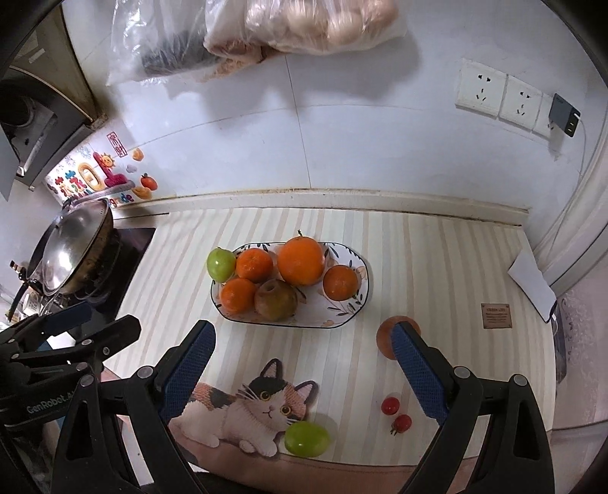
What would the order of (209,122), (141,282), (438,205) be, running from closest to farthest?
1. (209,122)
2. (438,205)
3. (141,282)

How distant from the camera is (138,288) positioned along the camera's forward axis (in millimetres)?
465

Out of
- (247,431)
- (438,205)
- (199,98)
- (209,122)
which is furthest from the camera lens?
(438,205)

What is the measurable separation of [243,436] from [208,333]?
0.300 metres

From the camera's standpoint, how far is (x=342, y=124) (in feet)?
1.131

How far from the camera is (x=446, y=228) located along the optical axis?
0.428m

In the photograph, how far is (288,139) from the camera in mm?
387

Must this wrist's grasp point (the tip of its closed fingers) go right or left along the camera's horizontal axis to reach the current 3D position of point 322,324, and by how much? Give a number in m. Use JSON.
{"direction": "right", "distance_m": 0.028}

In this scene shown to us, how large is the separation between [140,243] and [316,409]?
60.5 centimetres

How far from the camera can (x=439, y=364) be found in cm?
7.1

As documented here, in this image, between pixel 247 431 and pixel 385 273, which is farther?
pixel 385 273

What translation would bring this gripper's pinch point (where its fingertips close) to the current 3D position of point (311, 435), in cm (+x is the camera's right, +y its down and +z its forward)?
(1.0, 18.6, 10.5)

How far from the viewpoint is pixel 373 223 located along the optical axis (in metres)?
0.464

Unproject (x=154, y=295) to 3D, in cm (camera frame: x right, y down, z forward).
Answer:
(-33.1, 8.4, 44.7)

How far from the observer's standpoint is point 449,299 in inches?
13.70

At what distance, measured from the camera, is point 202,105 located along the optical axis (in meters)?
0.332

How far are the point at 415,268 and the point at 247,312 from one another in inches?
12.05

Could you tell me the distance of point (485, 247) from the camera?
386mm

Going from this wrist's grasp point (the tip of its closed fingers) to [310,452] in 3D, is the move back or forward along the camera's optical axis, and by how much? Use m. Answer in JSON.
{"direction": "forward", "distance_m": 0.094}

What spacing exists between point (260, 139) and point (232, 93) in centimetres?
10.6

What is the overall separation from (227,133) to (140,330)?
15.23 inches

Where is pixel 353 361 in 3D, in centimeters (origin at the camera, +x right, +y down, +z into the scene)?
(7.7, 15.5, 32.5)

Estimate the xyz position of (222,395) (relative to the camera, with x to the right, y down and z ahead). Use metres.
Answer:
(-0.129, 0.221, 0.318)

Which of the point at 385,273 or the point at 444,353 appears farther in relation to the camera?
the point at 385,273

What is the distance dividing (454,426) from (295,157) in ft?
1.478

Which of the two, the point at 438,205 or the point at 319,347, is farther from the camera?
the point at 438,205

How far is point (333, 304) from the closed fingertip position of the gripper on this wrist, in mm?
252
